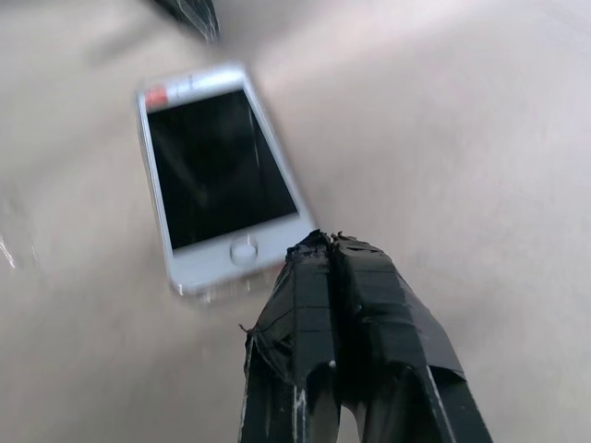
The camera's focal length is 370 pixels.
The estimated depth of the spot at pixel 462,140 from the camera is 7 in.
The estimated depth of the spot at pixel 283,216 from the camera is 6 in.
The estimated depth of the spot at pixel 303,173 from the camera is 7 in.
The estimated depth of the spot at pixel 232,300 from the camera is 5 in.
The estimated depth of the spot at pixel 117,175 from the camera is 7 in.
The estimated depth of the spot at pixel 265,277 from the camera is 6 in.
